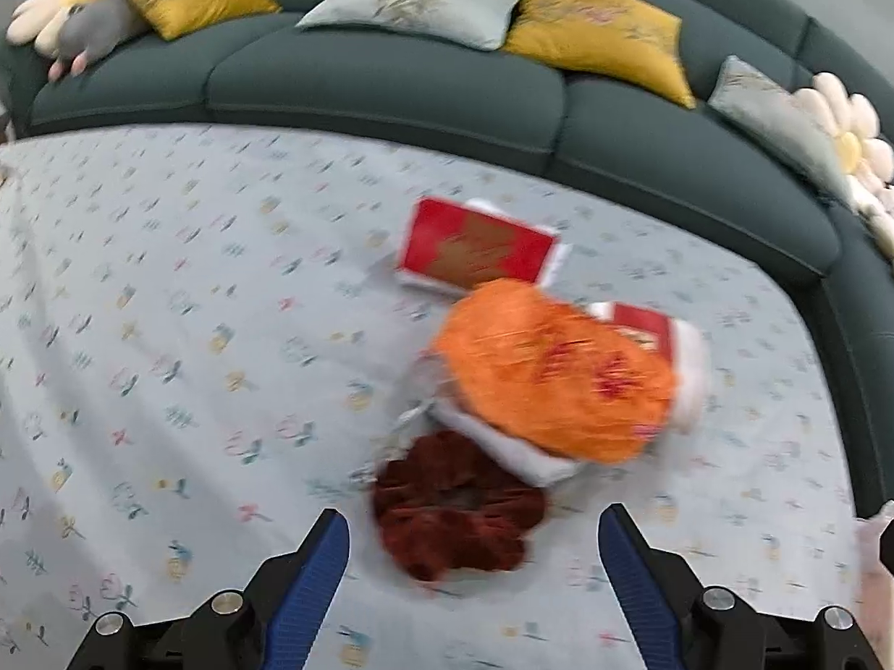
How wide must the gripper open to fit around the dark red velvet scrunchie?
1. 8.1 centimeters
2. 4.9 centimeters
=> 1. 8.1 centimeters
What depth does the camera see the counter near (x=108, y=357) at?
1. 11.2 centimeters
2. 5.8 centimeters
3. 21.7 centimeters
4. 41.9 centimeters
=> 3. 21.7 centimeters
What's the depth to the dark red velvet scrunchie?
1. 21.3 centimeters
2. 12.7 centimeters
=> 1. 21.3 centimeters
